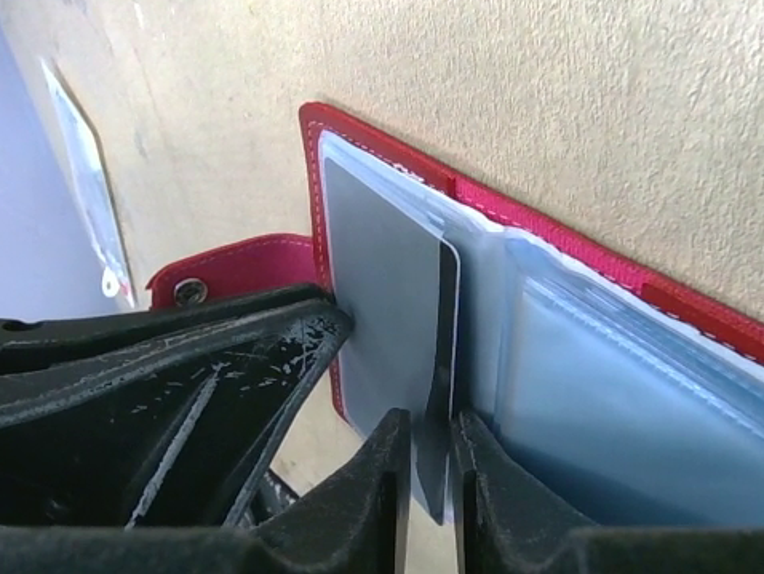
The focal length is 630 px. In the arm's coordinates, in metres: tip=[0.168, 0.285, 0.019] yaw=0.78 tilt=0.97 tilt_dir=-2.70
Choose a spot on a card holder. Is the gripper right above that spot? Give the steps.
Card holder: at (681, 307)
Spot straight below the gripper: (440, 417)
Offset right in the picture ≈ 0.051 m
Offset up in the picture ≈ 0.053 m
Picture right, in the arm's axes = (cos(yaw), sin(yaw)) = (cos(0.78), sin(0.78)) = (0.711, 0.703)
Picture up, in the arm's axes = (-sin(yaw), cos(yaw)) = (-0.703, 0.711)
Move = offset right · picture right + offset up · picture up = 0.051 · (0.711, 0.703) + 0.053 · (-0.703, 0.711) = (-0.001, 0.074) m
New position = tip + move = (0.168, 0.285) + (-0.001, 0.074) = (0.167, 0.359) m
Distance to move = √((-0.001)² + 0.074²) = 0.074 m
Lined up (within 0.02 m)? 0.074 ≥ 0.02, so no
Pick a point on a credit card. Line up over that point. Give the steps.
Credit card: at (378, 283)
Spot straight below the gripper: (440, 417)
Offset right in the picture ≈ -0.023 m
Offset up in the picture ≈ 0.026 m
Picture right, in the arm's axes = (cos(yaw), sin(yaw)) = (cos(0.78), sin(0.78)) = (0.711, 0.703)
Picture up, in the arm's axes = (-sin(yaw), cos(yaw)) = (-0.703, 0.711)
Move = offset right · picture right + offset up · picture up = -0.023 · (0.711, 0.703) + 0.026 · (-0.703, 0.711) = (-0.035, 0.002) m
New position = tip + move = (0.168, 0.285) + (-0.035, 0.002) = (0.133, 0.287) m
Distance to move = √((-0.035)² + 0.002²) = 0.035 m
Already lined up (within 0.02 m)? 0.035 ≥ 0.02, so no
